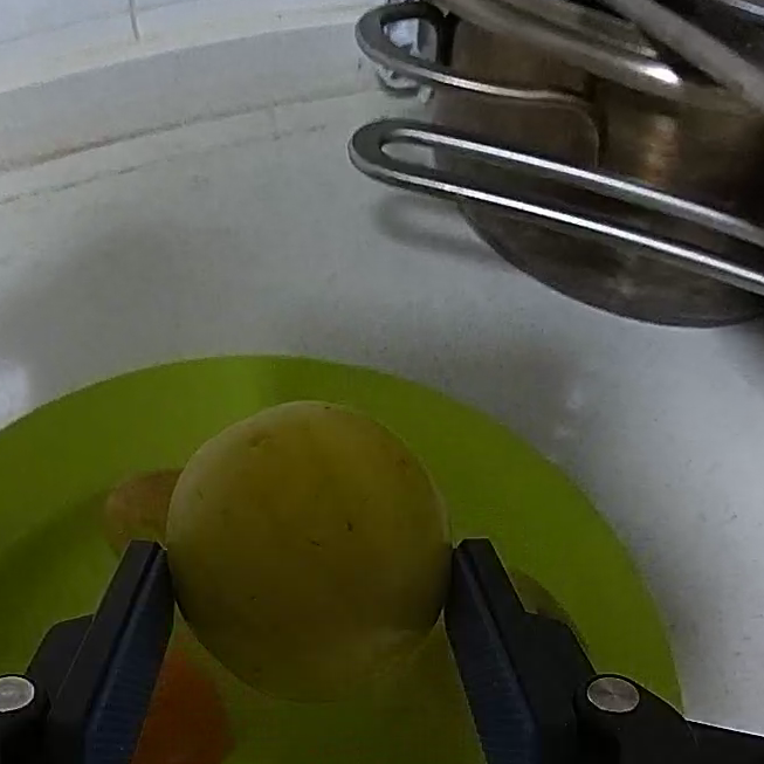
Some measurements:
[request] Report the depth value at the large yellow-green fruit. Measure in cm.
[reply] 10.3 centimetres.
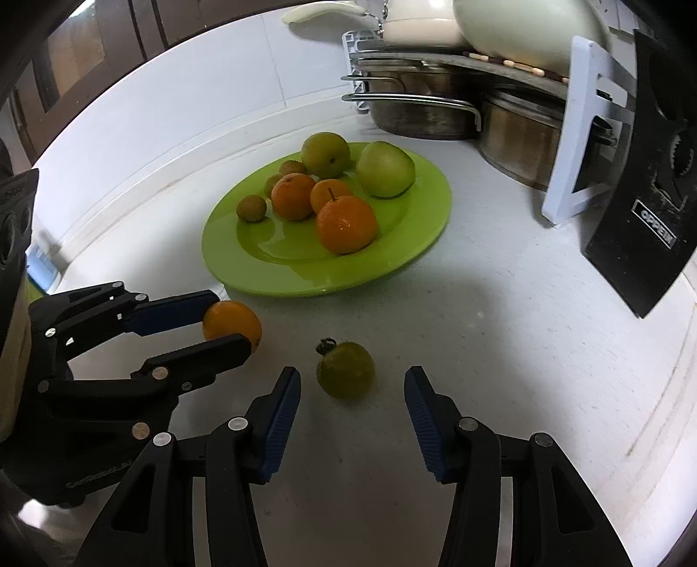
[request] Report the depth value at the small green fruit. Measure in cm.
[reply] 11.9 centimetres.
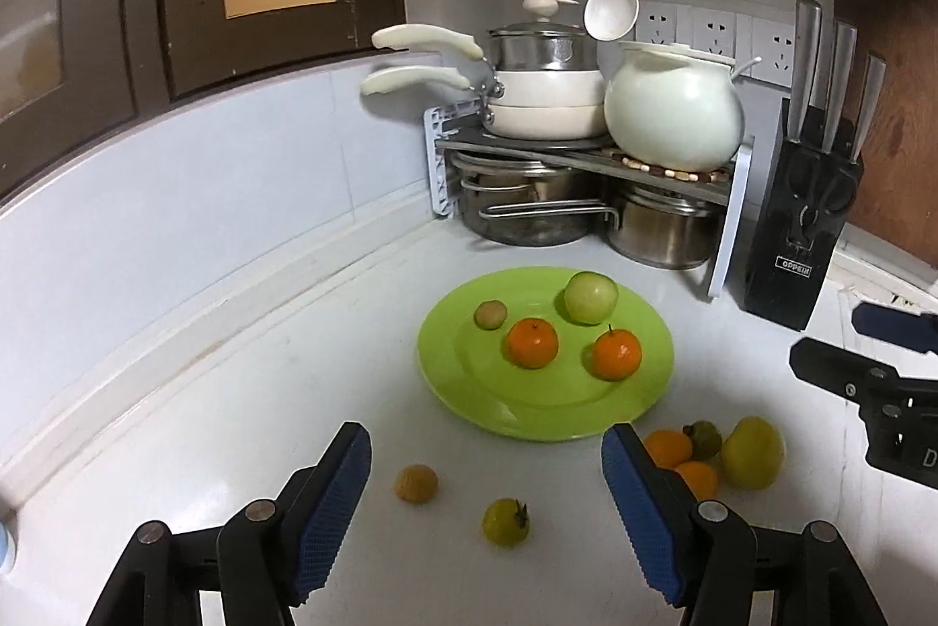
[request] Report the depth value at the white pot. Measure in cm.
[reply] 32.5 centimetres.
